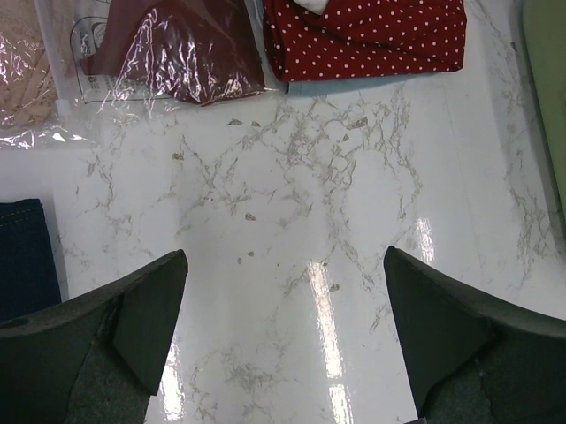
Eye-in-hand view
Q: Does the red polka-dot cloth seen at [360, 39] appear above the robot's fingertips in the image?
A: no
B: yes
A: B
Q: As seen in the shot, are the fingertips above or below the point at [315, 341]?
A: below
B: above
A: B
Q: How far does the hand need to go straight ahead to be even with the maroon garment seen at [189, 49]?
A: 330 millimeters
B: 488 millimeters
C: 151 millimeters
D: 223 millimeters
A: D
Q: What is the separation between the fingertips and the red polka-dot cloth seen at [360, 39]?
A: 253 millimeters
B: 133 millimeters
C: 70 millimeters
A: A
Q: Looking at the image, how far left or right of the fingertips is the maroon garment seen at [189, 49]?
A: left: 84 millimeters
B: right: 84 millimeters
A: A
